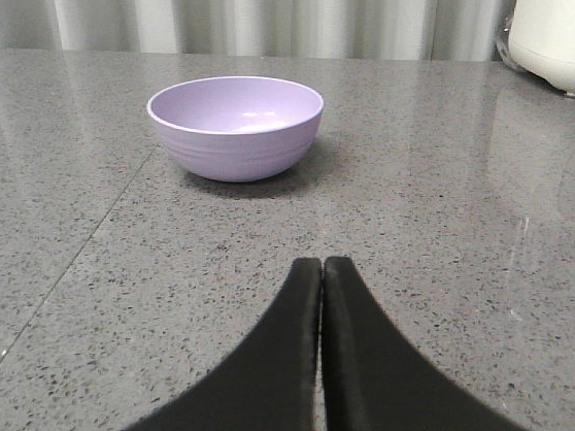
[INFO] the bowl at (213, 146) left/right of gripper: left
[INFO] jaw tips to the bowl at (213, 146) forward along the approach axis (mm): 224
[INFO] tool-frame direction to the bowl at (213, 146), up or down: down
